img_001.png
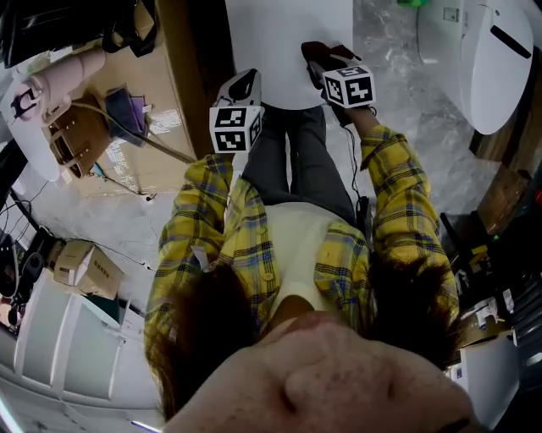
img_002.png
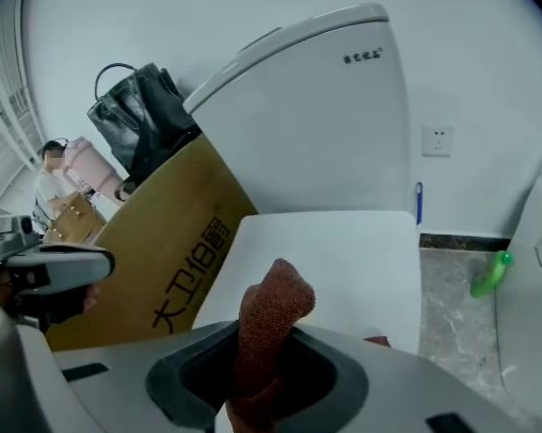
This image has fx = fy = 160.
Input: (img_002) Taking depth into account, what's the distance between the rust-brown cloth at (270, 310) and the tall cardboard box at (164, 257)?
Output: approximately 34.6 centimetres
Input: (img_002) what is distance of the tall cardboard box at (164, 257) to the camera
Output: approximately 32.1 centimetres
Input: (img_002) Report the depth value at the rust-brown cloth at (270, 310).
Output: approximately 8.1 centimetres
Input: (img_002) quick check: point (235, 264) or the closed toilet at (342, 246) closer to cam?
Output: the closed toilet at (342, 246)
